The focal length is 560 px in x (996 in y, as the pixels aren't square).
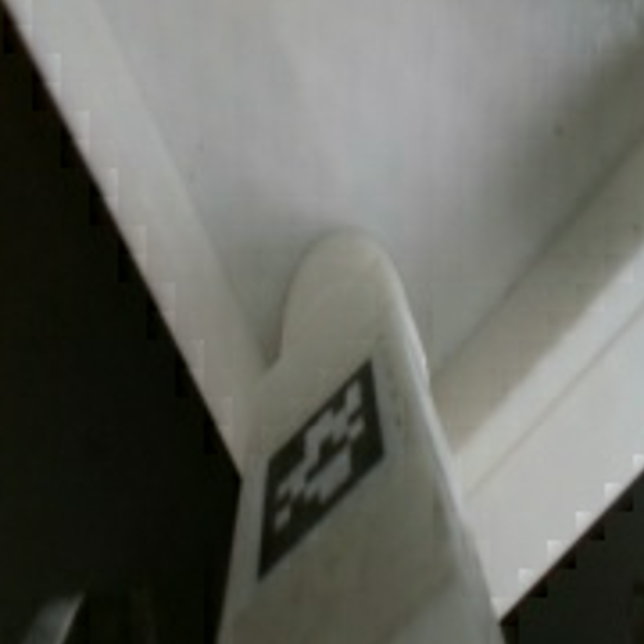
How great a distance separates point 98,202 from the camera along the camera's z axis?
0.470ft

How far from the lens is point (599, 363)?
0.127m

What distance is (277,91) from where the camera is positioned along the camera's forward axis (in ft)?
0.455

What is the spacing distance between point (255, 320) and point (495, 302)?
0.064m

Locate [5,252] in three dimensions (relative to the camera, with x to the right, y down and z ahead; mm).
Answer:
(-78, -10, 144)

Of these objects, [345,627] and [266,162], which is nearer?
[345,627]

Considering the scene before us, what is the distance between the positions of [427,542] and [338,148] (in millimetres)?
92

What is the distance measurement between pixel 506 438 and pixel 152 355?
91 millimetres

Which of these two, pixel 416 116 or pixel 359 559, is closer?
pixel 359 559

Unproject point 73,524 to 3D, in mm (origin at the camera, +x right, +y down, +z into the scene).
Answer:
(-68, 31, 160)

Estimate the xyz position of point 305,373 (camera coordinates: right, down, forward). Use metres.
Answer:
(-0.003, 0.006, 0.108)

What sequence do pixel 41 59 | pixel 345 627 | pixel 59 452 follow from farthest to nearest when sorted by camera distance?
pixel 59 452 → pixel 41 59 → pixel 345 627

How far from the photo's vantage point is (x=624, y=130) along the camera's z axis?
0.143m

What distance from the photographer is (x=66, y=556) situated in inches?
6.36

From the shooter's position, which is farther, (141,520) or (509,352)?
(141,520)

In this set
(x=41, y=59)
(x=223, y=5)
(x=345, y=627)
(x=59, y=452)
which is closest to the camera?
(x=345, y=627)

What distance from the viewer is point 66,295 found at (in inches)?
5.80

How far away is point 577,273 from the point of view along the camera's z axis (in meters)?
0.134

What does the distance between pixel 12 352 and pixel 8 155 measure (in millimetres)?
29

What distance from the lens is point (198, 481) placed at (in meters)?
0.159

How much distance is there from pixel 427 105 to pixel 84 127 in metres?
0.078

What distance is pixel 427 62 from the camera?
5.46 inches

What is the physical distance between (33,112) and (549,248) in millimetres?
130
